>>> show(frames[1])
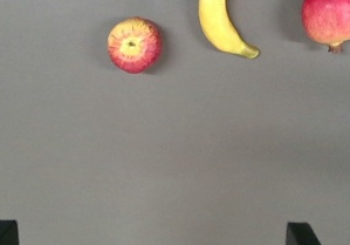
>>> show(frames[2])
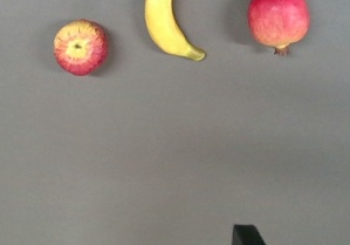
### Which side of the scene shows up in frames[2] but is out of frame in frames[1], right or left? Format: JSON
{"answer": "right"}

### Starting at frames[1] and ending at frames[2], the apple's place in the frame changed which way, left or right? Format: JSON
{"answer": "left"}

